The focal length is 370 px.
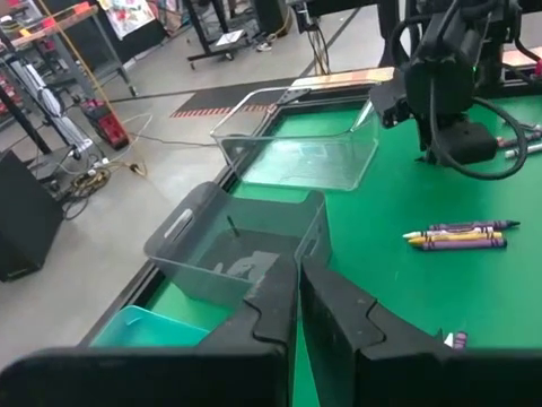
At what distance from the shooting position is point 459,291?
0.36 m

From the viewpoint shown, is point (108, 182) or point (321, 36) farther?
point (108, 182)

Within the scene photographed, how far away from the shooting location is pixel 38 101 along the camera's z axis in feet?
10.24

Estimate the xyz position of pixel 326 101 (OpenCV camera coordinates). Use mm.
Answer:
(113, -206, 742)

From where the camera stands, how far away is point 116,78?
16.416ft

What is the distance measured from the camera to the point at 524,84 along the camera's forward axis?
22.17 inches

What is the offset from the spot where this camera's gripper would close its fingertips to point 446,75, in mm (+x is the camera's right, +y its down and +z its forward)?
(152, -137, 225)

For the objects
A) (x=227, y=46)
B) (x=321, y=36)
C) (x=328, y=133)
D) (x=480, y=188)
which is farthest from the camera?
(x=227, y=46)

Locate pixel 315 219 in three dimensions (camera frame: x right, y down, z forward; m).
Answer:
(0.046, 0.017, 0.384)

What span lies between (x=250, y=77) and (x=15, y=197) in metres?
2.28

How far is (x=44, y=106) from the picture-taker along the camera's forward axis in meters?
3.15

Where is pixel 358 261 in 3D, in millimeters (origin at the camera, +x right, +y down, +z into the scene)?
(101, 67, 424)

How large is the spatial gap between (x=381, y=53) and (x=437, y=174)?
284.1 cm

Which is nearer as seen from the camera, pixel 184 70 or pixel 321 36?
pixel 321 36

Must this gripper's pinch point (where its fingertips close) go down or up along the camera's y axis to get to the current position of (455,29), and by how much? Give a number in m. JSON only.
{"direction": "up", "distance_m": 0.174}

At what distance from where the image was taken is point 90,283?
196.2 cm

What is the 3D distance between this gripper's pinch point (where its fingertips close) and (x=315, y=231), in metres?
0.28

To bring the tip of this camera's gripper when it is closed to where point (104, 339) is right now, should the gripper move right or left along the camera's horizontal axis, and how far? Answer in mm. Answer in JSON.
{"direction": "left", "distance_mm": 178}

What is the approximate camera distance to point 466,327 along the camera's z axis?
329mm

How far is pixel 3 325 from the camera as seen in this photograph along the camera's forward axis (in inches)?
75.57

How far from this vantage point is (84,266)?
6.898 feet

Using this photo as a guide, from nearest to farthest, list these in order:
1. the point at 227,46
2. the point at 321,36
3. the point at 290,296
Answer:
the point at 290,296, the point at 321,36, the point at 227,46

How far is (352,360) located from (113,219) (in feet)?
8.44

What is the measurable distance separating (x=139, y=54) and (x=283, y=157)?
5806 mm

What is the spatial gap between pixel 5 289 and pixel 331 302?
2702 millimetres

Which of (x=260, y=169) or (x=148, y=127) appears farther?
(x=148, y=127)

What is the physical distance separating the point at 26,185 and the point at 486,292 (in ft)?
8.92
